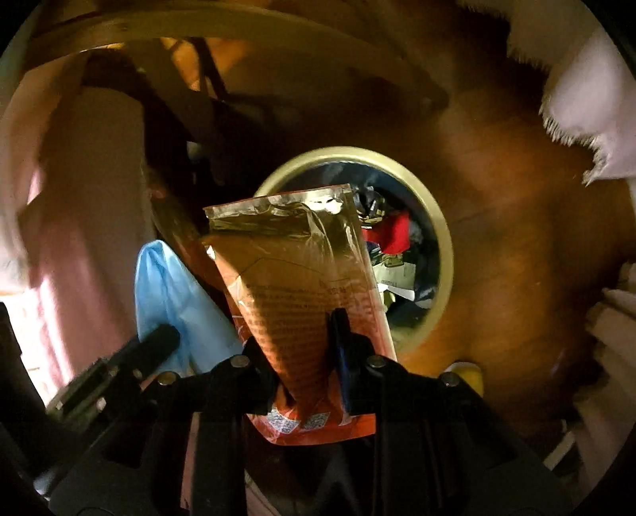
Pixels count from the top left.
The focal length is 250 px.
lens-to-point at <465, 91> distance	14 inches
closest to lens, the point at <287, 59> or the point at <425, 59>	The point at <425, 59>
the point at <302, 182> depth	8 inches
